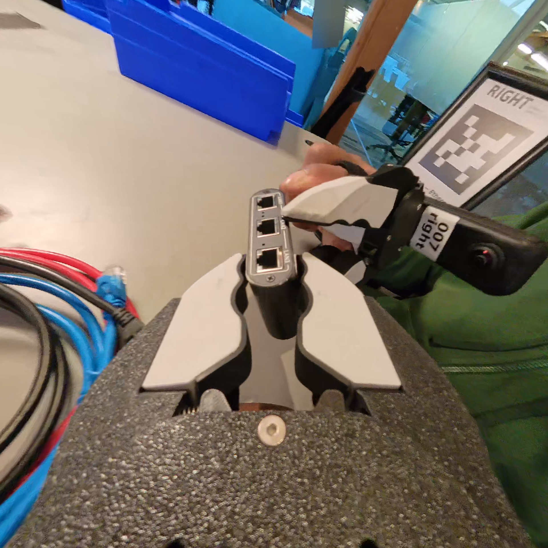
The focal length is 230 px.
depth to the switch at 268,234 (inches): 4
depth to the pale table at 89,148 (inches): 10
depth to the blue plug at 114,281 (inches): 6
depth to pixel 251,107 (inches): 16
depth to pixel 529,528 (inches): 8
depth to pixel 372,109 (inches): 178
